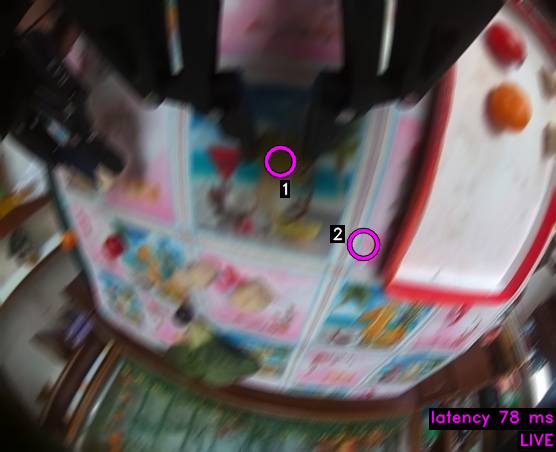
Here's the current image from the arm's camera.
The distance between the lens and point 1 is 10.8cm.
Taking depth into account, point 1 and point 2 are 10.0cm apart.
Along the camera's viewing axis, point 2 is 16.1cm out.
